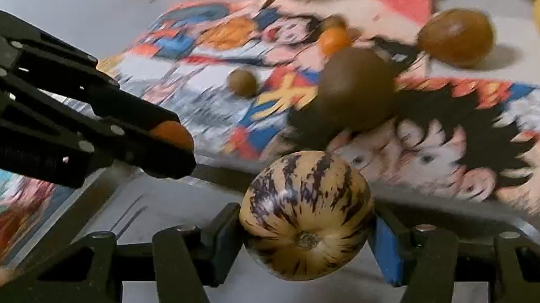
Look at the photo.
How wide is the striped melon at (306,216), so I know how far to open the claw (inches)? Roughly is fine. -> 2
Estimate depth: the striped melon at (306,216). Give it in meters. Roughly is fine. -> 0.12
